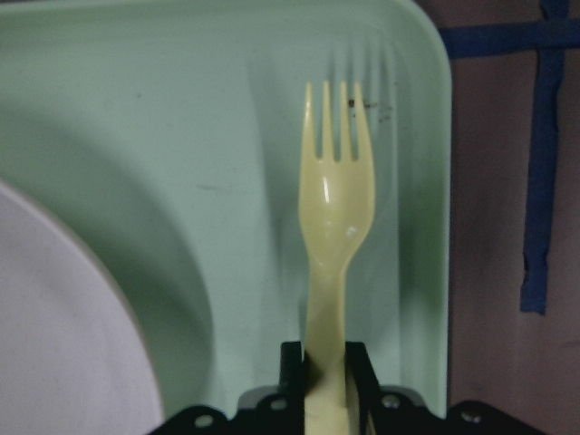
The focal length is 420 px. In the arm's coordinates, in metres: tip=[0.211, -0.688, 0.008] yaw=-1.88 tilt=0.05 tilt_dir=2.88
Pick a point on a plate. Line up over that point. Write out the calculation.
Plate: pixel (77, 371)
Where the gripper would land: (322, 369)
Error right in the image ~ -0.099 m
Error up in the image ~ -0.004 m
Image right, in the arm's axes = (cos(yaw), sin(yaw)) = (cos(-1.88), sin(-1.88)) = (-0.304, -0.953)
Image up, in the arm's axes = (-sin(yaw), cos(yaw)) = (0.953, -0.304)
Move = error right * image right + error up * image up = -0.099 * (-0.304, -0.953) + (-0.004) * (0.953, -0.304) = (0.026, 0.096) m
New position = tip + move = (0.211, -0.688) + (0.026, 0.096) = (0.237, -0.592) m
Length of the move = sqrt(0.026**2 + 0.096**2) = 0.099 m
Lined up already (within 0.02 m)? 0.099 >= 0.02, so no
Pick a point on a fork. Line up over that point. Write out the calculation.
Fork: pixel (337, 183)
Where the gripper would land: (322, 369)
Error right in the image ~ 0.006 m
Error up in the image ~ 0.071 m
Image right, in the arm's axes = (cos(yaw), sin(yaw)) = (cos(-1.88), sin(-1.88)) = (-0.304, -0.953)
Image up, in the arm's axes = (-sin(yaw), cos(yaw)) = (0.953, -0.304)
Move = error right * image right + error up * image up = 0.006 * (-0.304, -0.953) + 0.071 * (0.953, -0.304) = (0.066, -0.027) m
New position = tip + move = (0.211, -0.688) + (0.066, -0.027) = (0.277, -0.715) m
Length of the move = sqrt(0.066**2 + (-0.027)**2) = 0.071 m
Lined up already (within 0.02 m)? 0.071 >= 0.02, so no
